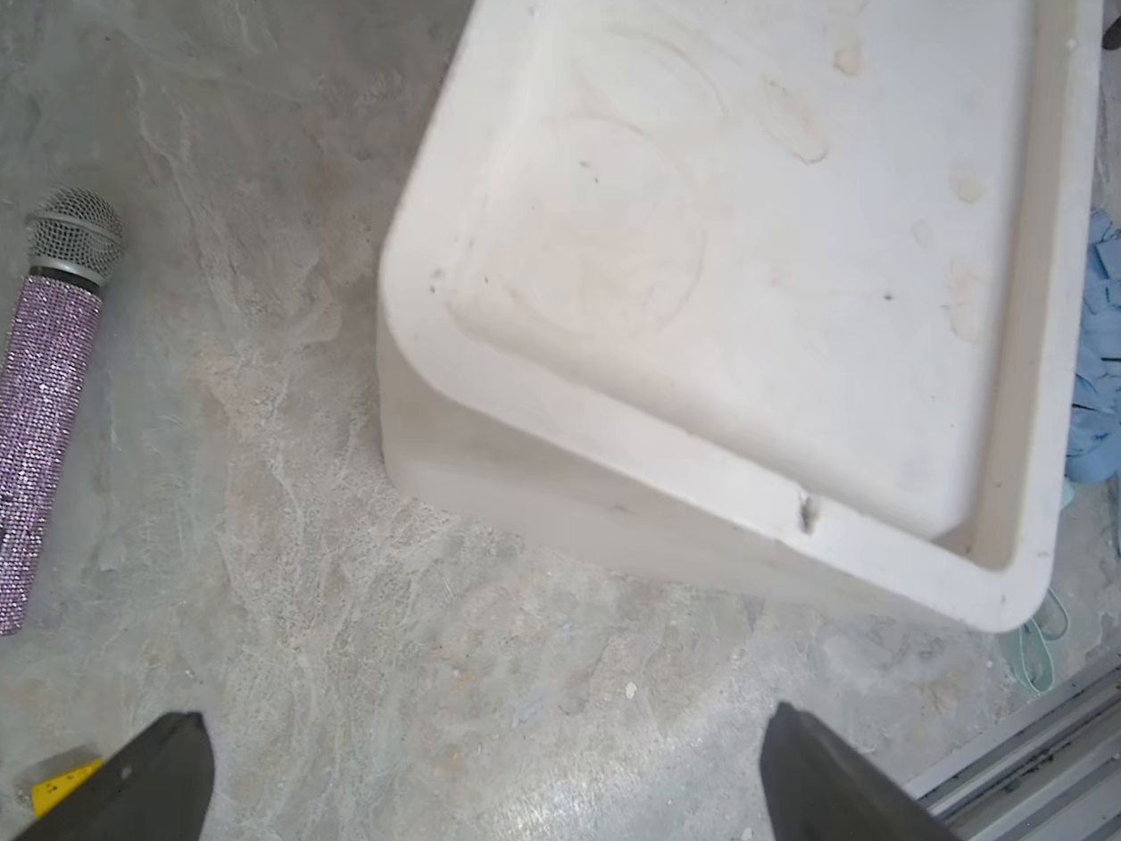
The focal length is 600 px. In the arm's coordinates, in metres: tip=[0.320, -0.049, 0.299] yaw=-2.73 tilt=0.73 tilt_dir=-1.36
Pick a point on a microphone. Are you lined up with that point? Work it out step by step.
Microphone: pixel (70, 229)
Where the gripper would land, going straight down: (411, 599)
Error right in the picture ≈ -0.194 m
Error up in the picture ≈ 0.192 m
Picture right, in the arm's axes = (cos(yaw), sin(yaw)) = (cos(-2.73), sin(-2.73)) = (-0.916, -0.400)
Picture up, in the arm's axes = (-sin(yaw), cos(yaw)) = (0.400, -0.916)
Move = error right * picture right + error up * picture up = -0.194 * (-0.916, -0.400) + 0.192 * (0.400, -0.916) = (0.255, -0.098) m
New position = tip + move = (0.320, -0.049) + (0.255, -0.098) = (0.575, -0.147) m
Distance to move = sqrt(0.255^2 + (-0.098)^2) = 0.273 m
Lined up (within 0.02 m)? 0.273 >= 0.02, so no
